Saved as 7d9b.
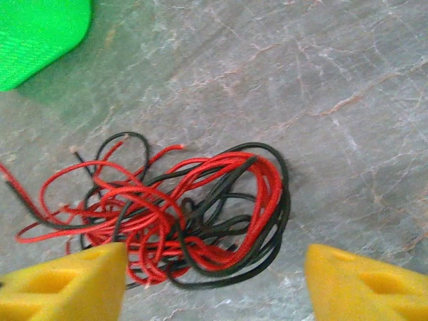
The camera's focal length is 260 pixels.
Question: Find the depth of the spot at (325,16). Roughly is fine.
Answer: 15 cm

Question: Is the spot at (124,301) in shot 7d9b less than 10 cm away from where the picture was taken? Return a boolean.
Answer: False

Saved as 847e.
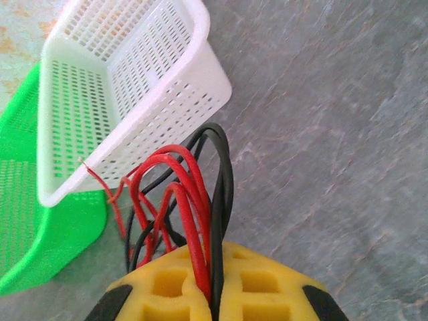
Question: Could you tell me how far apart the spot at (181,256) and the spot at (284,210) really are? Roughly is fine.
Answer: 17 cm

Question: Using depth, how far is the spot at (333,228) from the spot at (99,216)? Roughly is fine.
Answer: 30 cm

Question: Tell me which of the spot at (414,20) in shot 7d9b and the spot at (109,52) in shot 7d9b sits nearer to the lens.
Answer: The spot at (414,20) in shot 7d9b

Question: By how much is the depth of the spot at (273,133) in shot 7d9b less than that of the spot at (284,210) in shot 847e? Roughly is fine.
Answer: 7 cm

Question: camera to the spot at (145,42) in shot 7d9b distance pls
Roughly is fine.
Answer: 23 cm

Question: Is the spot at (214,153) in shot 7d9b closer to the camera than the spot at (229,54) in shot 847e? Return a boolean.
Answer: True

